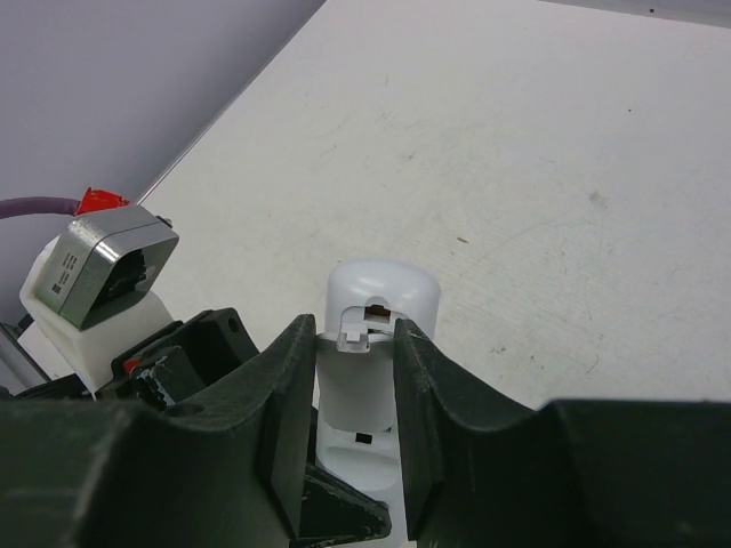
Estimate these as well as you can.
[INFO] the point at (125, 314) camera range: 200 millimetres
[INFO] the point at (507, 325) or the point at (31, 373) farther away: the point at (31, 373)
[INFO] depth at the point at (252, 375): 94 millimetres
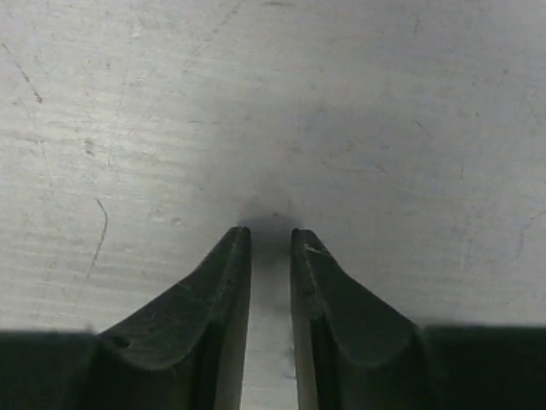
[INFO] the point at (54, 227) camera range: 150 millimetres
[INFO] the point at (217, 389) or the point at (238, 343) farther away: the point at (238, 343)
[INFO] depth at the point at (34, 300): 160 millimetres
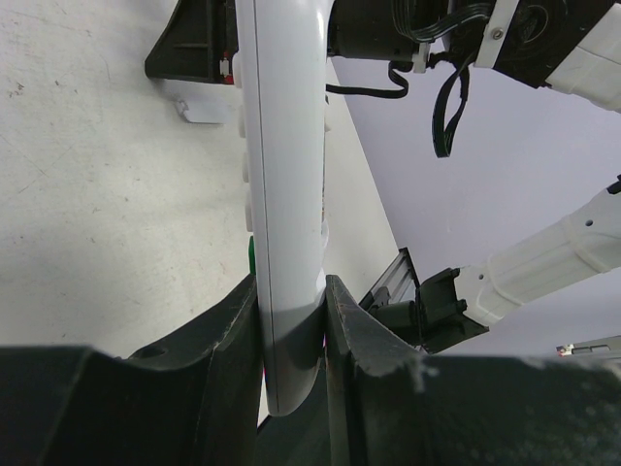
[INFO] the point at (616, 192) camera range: 349 millimetres
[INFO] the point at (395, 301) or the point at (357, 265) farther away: the point at (395, 301)
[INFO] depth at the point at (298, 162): 90 millimetres
